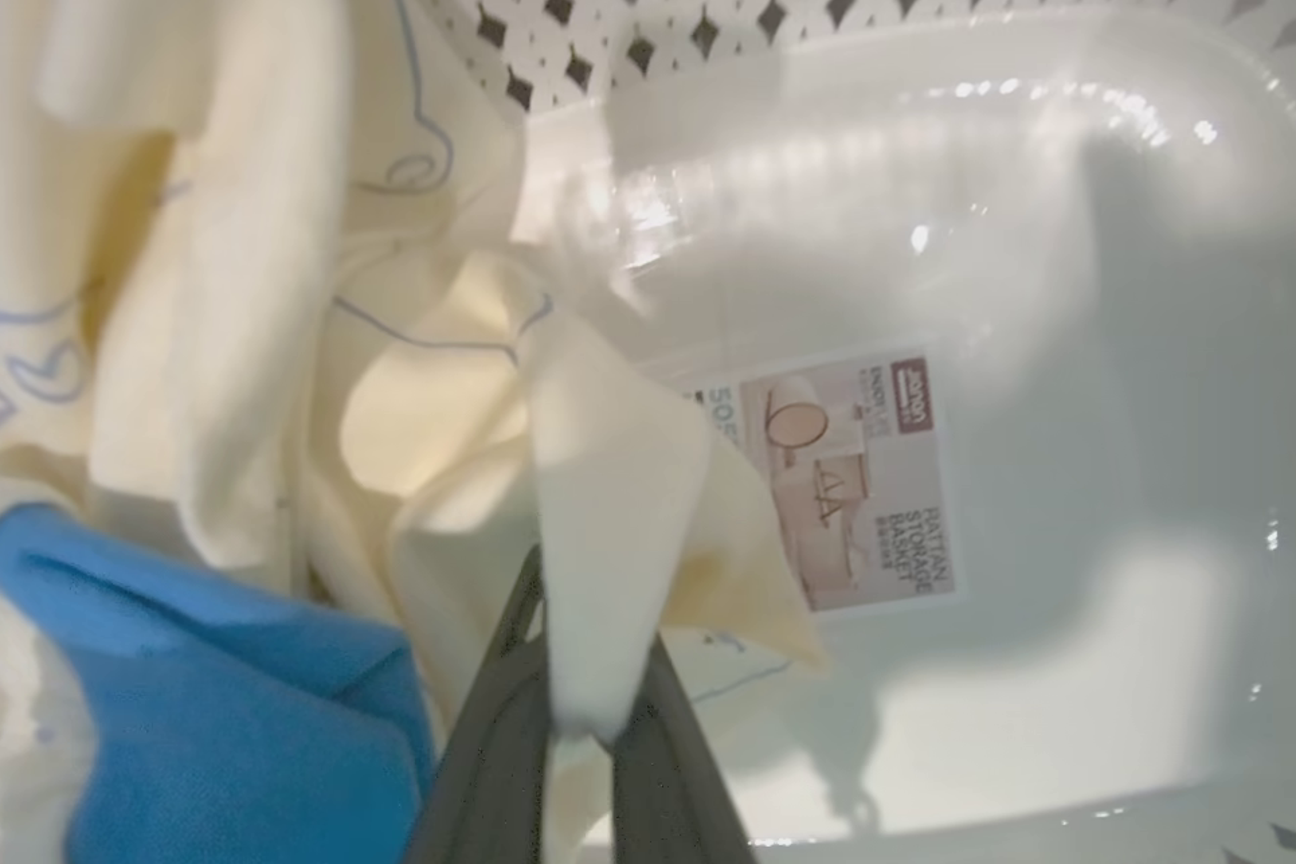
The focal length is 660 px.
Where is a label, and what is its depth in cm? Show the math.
Pixel: (853, 484)
Opposite edges: (808, 363), (845, 609)
Span in pixels = √((845 − 808)² + (609 − 363)²) = 249 px
True span ≈ 5.7 cm
Distance from the camera = focal length × true span / span in pixels = 660 × 5.7 / 249 = 15.1 cm
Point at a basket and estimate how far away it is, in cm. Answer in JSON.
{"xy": [1135, 638], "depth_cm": 14.9}
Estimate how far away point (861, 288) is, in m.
0.141
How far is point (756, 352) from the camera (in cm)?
14.7
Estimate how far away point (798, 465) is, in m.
0.150
